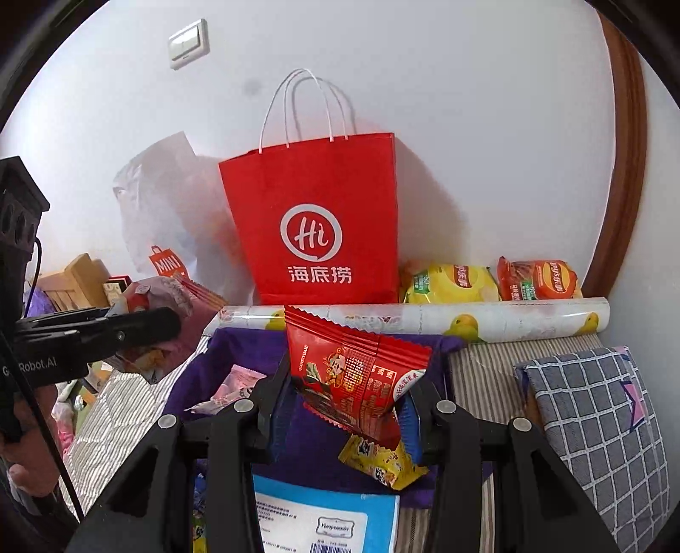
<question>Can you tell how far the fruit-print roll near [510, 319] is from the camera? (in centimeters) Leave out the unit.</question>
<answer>30.9</answer>
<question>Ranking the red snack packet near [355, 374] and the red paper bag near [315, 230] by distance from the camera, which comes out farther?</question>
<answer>red paper bag</answer>
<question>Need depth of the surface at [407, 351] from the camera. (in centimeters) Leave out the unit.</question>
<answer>8.0</answer>
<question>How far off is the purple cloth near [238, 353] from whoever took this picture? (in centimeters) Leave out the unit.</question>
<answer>36.7</answer>
